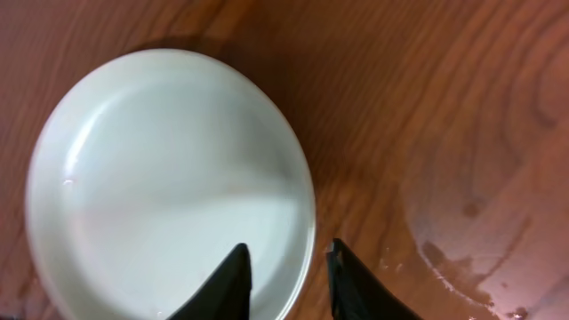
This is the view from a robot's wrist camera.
I need to line up with the mint-blue plate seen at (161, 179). How far sideways?
Answer: 3.2 inches to the left.
How far is the mint-blue plate from me, looking through this camera?
Answer: ~7.6 inches.
